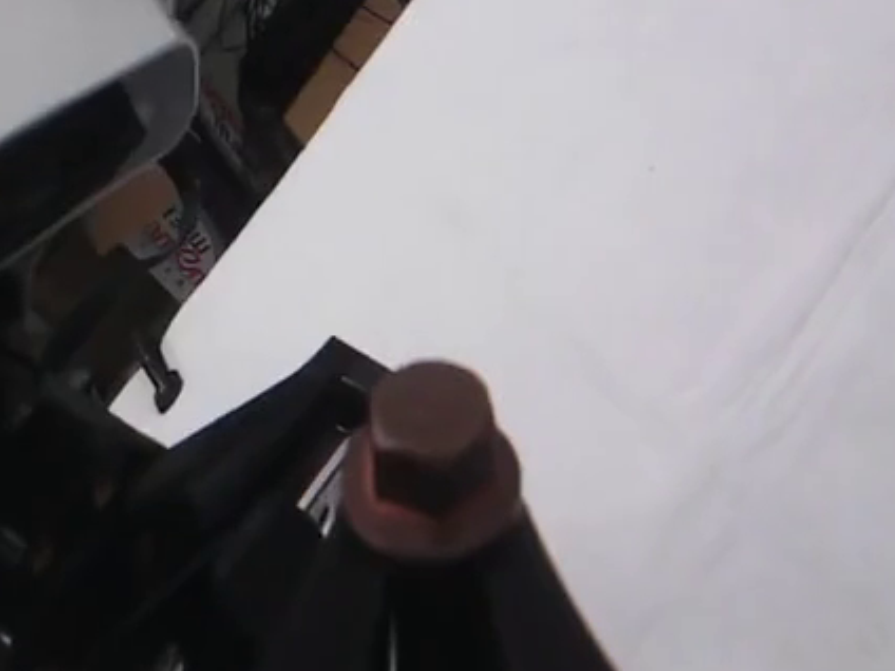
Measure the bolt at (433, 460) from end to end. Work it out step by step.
Real span ≈ 1.5 cm
Edges: (433, 363), (433, 515)
Apparent span = 515 − 363 = 152 px
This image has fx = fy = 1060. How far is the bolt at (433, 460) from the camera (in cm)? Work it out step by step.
Depth = focal length × real span / apparent span = 1060 × 1.5 / 152 = 10.5 cm
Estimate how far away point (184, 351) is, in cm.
62.9
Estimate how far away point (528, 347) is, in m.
0.48
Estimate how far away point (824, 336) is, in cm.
40.6
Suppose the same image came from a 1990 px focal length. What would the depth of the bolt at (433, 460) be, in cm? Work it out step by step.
Depth = focal length × real span / apparent span = 1990 × 1.5 / 152 = 19.6 cm
